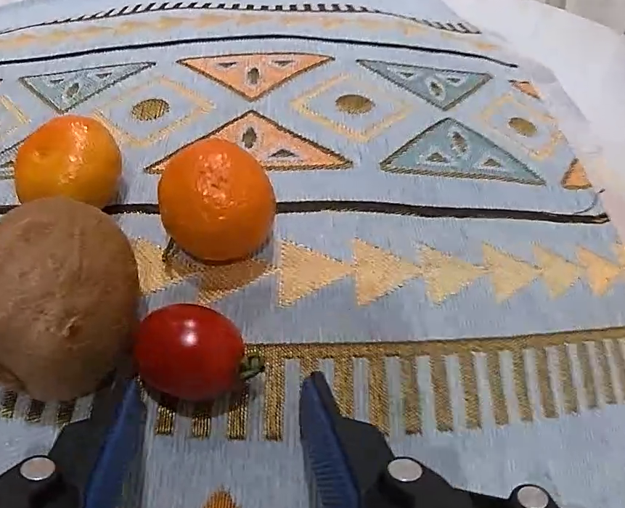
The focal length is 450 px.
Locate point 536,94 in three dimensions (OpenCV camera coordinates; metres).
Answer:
(0.148, -0.101, 0.250)

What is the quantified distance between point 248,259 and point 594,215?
0.173 meters

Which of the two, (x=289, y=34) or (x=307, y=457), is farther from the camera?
(x=289, y=34)

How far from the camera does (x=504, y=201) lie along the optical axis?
190 millimetres

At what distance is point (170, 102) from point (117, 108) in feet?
0.091

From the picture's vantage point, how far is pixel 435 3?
0.361 metres

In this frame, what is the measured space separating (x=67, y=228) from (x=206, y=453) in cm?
7.4

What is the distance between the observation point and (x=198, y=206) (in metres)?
0.134

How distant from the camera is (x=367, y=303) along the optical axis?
15.2 centimetres

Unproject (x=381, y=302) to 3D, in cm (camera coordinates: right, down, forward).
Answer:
(2.4, 1.6, 15.3)

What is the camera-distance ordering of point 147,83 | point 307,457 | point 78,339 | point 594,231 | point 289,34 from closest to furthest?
point 78,339, point 307,457, point 594,231, point 147,83, point 289,34

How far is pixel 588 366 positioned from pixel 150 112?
224mm

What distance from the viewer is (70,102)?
20.6cm

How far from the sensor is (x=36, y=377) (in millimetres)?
93

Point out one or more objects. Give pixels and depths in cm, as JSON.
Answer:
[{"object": "brown kiwi", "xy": [46, 297], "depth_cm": 9.3}]

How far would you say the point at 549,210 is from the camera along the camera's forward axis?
19.2 cm

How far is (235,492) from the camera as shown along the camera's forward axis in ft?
0.362

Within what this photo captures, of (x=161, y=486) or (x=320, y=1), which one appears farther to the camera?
(x=320, y=1)
